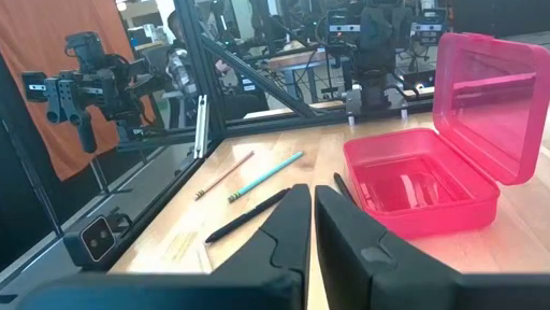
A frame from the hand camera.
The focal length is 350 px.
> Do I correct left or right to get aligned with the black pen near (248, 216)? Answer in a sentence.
In the photo, the black pen near (248, 216) is found to the left of the gripper.
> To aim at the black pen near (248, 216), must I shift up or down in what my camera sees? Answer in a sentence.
In this camera frame, the fingers aim at the black pen near (248, 216) once they move down.
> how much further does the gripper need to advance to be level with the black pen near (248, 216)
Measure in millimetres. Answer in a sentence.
The approach depth from the fingertips to the black pen near (248, 216) is about 300 mm.
